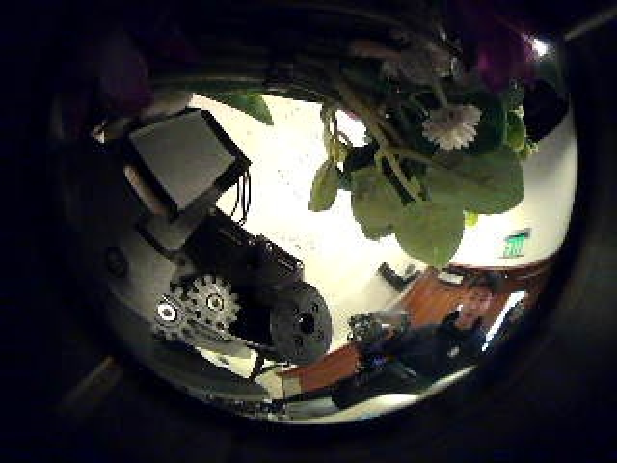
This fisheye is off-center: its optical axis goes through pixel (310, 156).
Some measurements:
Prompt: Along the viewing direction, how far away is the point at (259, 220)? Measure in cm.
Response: That's 109.6 centimeters.

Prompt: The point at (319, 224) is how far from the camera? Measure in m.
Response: Looks like 1.154 meters.

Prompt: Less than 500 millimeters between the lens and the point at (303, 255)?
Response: No.

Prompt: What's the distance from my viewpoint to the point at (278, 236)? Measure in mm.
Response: Its depth is about 1071 millimeters.

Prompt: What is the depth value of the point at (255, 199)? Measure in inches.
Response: 45.3 inches, roughly.

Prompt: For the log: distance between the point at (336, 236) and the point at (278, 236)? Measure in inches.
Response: 19.0 inches or so.

